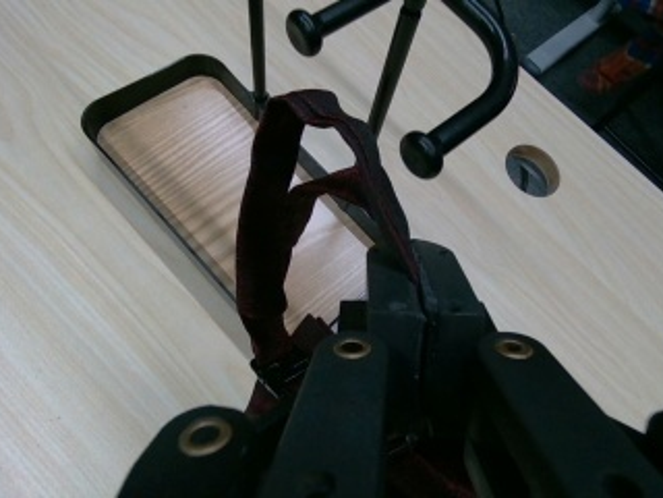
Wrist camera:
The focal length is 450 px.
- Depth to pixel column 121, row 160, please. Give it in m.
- About 0.301 m.
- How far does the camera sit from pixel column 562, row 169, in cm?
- About 36.7 cm.
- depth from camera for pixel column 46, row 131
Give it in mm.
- About 311 mm.
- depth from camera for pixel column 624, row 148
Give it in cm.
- About 121.6 cm.
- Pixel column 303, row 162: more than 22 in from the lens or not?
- No.
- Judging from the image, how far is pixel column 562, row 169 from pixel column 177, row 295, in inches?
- About 12.5 in.
